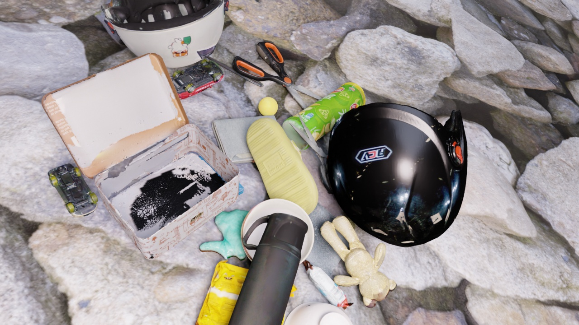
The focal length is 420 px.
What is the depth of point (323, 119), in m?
0.842
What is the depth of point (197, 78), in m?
0.808
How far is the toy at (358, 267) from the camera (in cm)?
69.5
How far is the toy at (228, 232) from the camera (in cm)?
66.9
